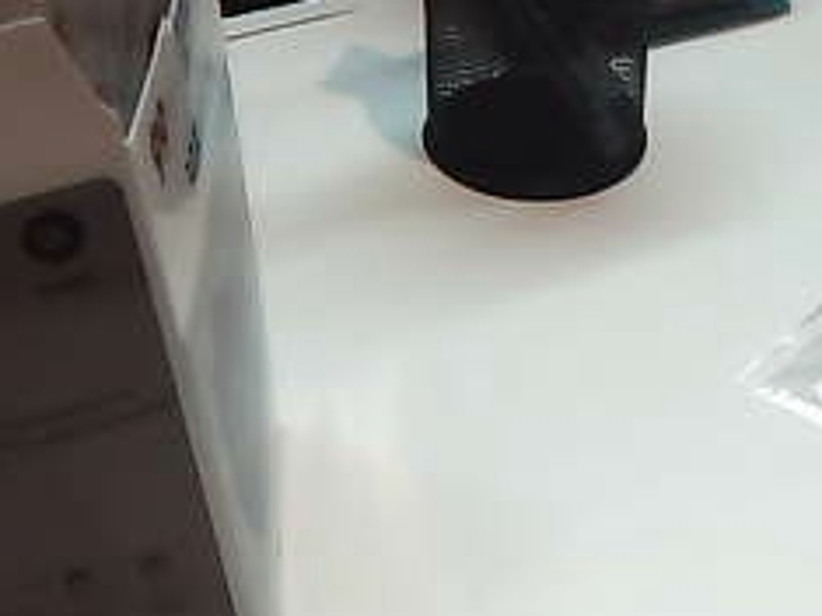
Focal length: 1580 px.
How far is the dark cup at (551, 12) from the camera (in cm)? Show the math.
Real span ≈ 7.6 cm
Opposite edges: (428, 12), (645, 12)
Span in pixels = 645 − 428 = 217 px
Distance from the camera = focal length × real span / span in pixels = 1580 × 7.6 / 217 = 55.3 cm
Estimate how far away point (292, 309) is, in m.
0.521
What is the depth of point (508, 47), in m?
0.550
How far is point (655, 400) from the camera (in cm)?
49.3
